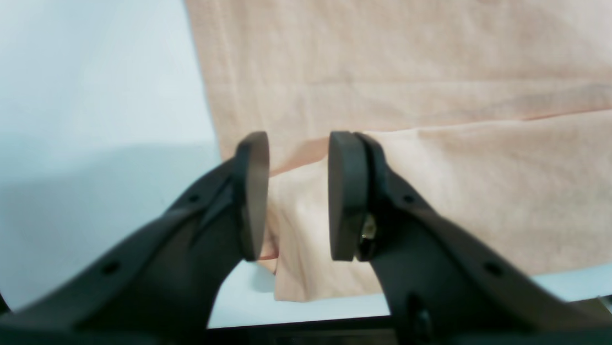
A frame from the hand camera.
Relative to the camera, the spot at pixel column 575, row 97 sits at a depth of 5.8 inches.
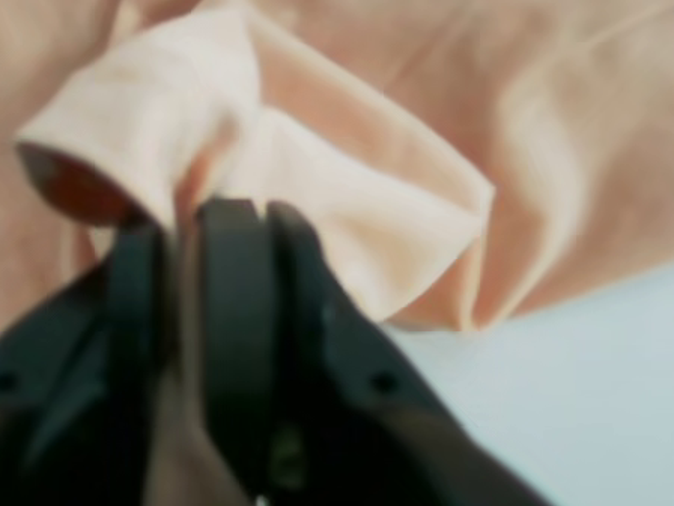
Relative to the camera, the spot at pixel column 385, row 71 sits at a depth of 8.8 inches.
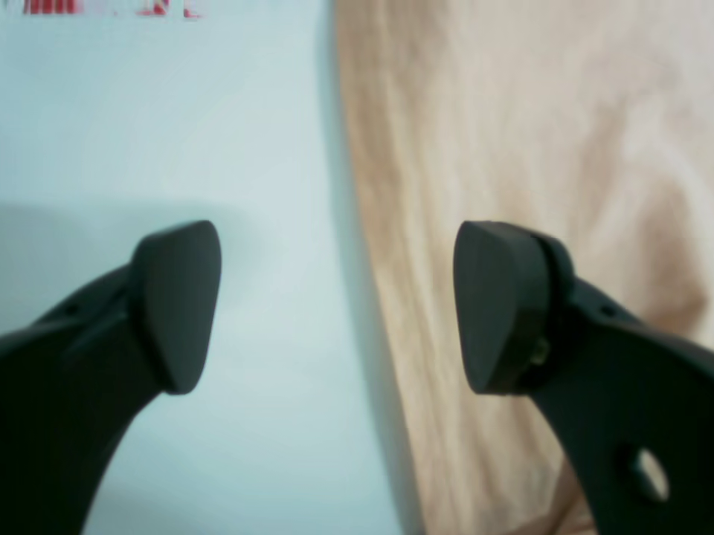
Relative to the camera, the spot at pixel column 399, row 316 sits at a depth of 6.7 inches.
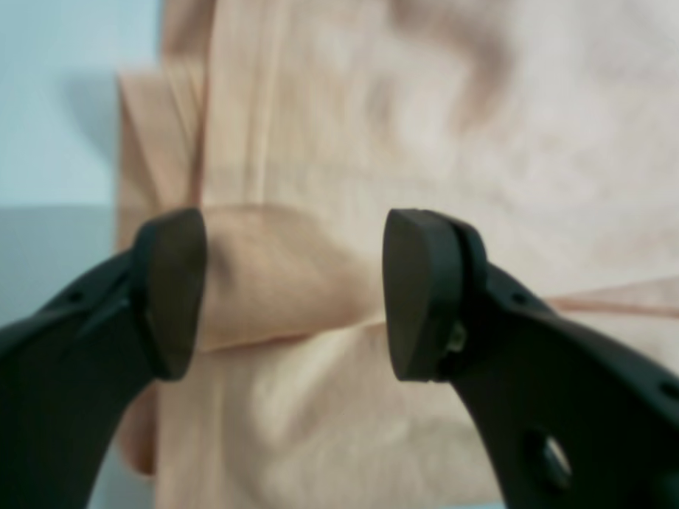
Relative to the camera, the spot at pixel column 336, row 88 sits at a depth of 5.1 inches.
